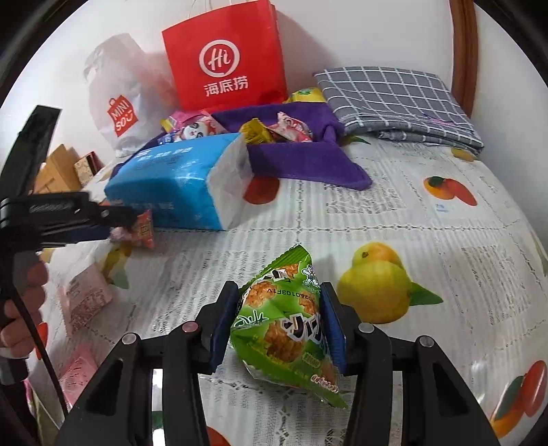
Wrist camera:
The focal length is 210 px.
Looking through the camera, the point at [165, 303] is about 5 in away.
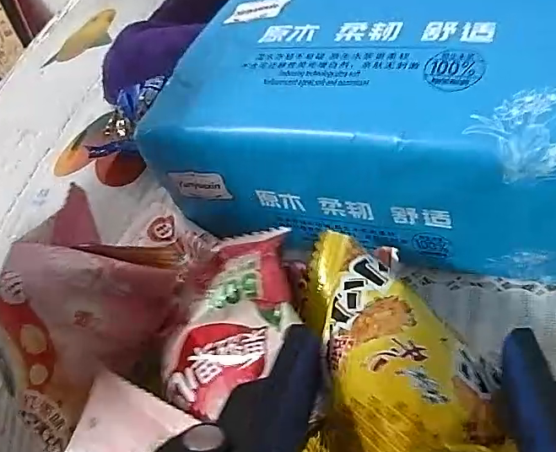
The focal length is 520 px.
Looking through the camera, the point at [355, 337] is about 4 in away.
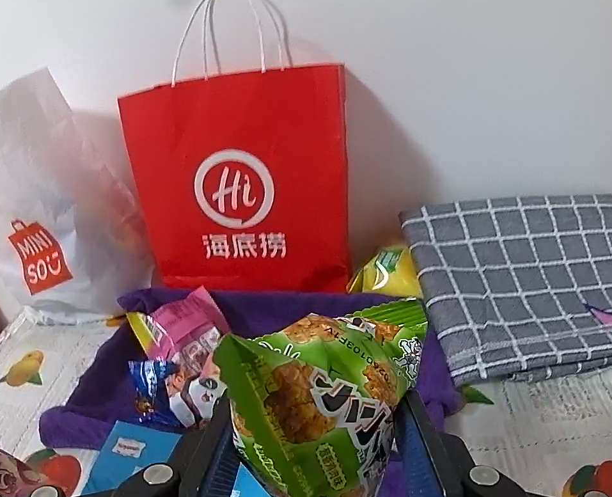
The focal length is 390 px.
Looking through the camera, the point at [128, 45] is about 17 in away.
